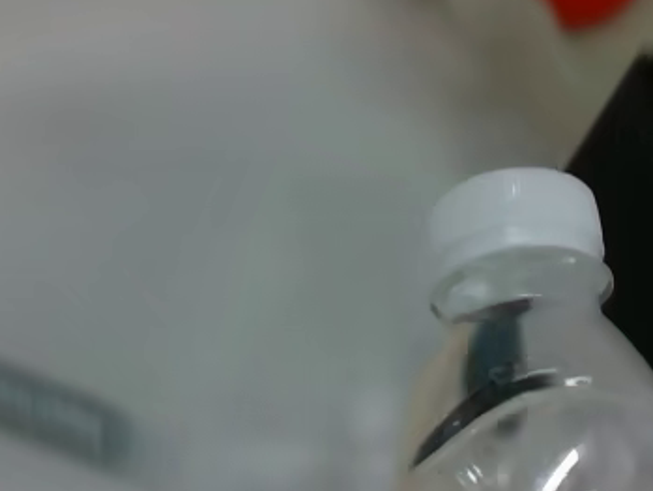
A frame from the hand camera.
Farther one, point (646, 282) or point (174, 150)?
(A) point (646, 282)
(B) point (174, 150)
(B) point (174, 150)
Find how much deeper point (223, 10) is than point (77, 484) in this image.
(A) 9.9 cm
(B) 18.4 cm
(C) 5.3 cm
(A) 9.9 cm
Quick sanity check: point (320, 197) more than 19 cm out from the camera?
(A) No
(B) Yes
(B) Yes
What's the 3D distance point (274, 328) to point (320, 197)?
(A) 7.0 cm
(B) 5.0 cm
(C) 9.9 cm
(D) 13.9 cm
(B) 5.0 cm
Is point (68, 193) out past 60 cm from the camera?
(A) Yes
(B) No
(B) No
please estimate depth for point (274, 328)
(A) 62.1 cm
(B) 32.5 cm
(B) 32.5 cm
